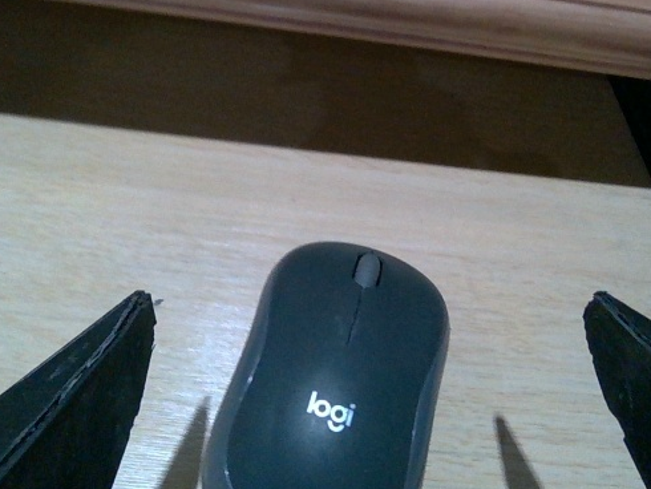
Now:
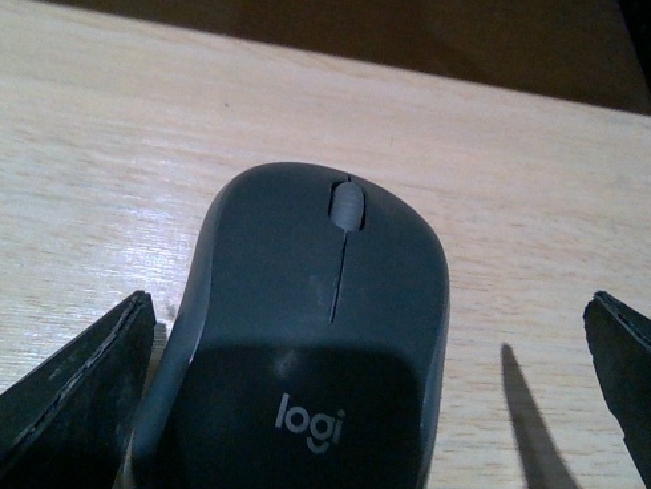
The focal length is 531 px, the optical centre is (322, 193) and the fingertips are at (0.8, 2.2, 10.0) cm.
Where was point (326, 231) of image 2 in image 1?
[349, 287]
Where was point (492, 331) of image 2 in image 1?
[509, 367]
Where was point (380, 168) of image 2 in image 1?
[412, 242]
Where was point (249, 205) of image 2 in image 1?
[296, 271]
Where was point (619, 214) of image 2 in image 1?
[620, 271]
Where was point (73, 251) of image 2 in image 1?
[189, 309]
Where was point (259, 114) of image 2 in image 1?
[320, 207]
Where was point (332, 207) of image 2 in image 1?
[356, 271]
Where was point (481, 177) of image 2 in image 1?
[497, 245]
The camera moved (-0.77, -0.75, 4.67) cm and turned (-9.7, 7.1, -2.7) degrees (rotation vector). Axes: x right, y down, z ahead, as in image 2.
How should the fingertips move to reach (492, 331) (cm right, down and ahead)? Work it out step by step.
In image 1: (509, 367)
Lens distortion: small
With the camera's turn undone = (509, 367) rotated by (9.7, -7.1, 2.7) degrees = (426, 274)
Parallax in x = 426 - 492 = -66 px
Pixels from centre = 426 - 322 = 104 px
Depth = (focal length * move right - pixels from centre * move ahead) / parallax = (531 * (-0.77) - 104 * 4.67) / (-66) = (-408.87 - 485.68) / (-66) = -894.55 / (-66) = 13.6 cm
Right of the camera = (x - centre x) * depth / focal length = (492 - 322) * 13.6 / 531 = 4.4 cm
Down from the camera = (y - centre y) * depth / focal length = (331 - 193) * 13.6 / 531 = 3.5 cm
From the fingertips = (right, down, depth) - fingertips = (4.4, 3.5, 13.6) - (0.8, 2.2, 10.0) = (3.6, 1.3, 3.6) cm
If I closed now, would that point be between the fingertips? no
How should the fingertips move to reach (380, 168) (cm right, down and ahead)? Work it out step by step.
In image 1: (412, 242)
Lens distortion: small
With the camera's turn undone = (412, 242) rotated by (9.7, -7.1, 2.7) degrees = (345, 154)
Parallax in x = 345 - 380 = -35 px
Pixels from centre = 345 - 322 = 23 px
Depth = (focal length * move right - pixels from centre * move ahead) / parallax = (531 * (-0.77) - 23 * 4.67) / (-35) = (-408.87 - 107.41) / (-35) = -516.28 / (-35) = 14.8 cm
Right of the camera = (x - centre x) * depth / focal length = (380 - 322) * 14.8 / 531 = 1.6 cm
Down from the camera = (y - centre y) * depth / focal length = (168 - 193) * 14.8 / 531 = -0.7 cm
From the fingertips = (right, down, depth) - fingertips = (1.6, -0.7, 14.8) - (0.8, 2.2, 10.0) = (0.8, -2.9, 4.8) cm
If I closed now, would that point be between the fingertips? no
